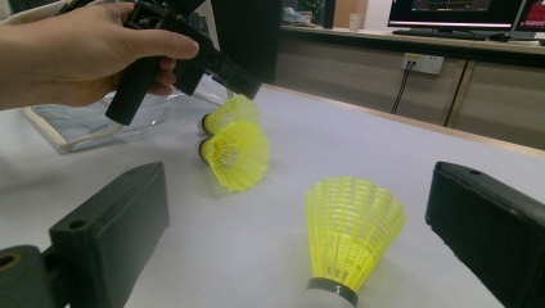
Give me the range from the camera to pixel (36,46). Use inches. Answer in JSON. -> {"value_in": 7.7}
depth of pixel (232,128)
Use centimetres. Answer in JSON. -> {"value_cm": 26.0}
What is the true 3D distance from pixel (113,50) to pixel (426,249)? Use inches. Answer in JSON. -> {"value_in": 11.1}
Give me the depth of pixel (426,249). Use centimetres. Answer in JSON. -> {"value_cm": 20.3}
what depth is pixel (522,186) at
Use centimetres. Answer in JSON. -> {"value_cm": 28.2}
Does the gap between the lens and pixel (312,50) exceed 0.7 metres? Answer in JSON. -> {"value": true}
